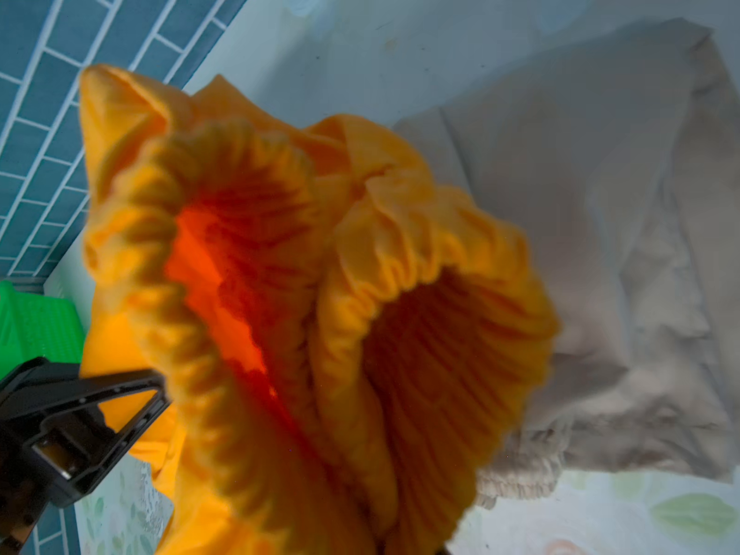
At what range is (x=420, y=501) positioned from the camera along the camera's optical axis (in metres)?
0.07

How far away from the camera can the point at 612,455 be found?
0.19m

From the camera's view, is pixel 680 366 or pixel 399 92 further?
pixel 399 92

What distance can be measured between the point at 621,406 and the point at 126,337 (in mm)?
296

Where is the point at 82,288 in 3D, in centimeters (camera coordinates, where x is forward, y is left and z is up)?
(62.1, 57.2, -2.1)

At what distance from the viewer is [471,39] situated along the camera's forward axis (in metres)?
0.25

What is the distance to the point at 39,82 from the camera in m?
0.41

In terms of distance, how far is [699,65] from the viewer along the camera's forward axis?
0.608 ft

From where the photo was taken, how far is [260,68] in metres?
0.38

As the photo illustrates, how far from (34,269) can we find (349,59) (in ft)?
2.88

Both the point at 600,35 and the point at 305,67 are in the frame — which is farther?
the point at 305,67

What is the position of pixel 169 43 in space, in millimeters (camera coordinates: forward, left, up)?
(429, 269, 293)

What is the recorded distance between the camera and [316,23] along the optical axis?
0.34 m

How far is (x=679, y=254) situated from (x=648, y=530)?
0.16 m

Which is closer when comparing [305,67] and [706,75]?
[706,75]

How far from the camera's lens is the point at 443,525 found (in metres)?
0.07

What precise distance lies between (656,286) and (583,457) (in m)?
0.11
